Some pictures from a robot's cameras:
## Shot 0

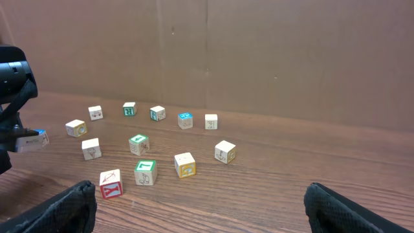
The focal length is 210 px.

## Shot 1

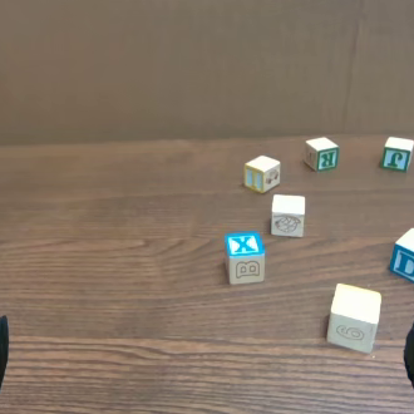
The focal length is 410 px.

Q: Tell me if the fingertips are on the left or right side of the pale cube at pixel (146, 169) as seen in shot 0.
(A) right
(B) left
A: A
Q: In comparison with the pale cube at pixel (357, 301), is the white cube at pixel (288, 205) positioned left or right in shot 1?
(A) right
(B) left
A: B
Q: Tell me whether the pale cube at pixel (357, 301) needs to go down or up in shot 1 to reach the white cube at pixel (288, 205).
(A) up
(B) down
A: A
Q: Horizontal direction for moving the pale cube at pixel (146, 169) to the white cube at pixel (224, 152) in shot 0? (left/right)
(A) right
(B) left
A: A
